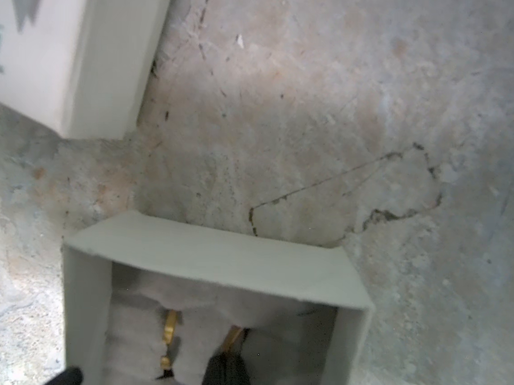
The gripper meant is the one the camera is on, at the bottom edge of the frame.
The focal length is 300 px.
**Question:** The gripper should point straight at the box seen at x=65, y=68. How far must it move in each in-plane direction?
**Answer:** Left: 34mm; up: 83mm

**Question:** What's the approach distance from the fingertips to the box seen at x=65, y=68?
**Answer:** 6mm

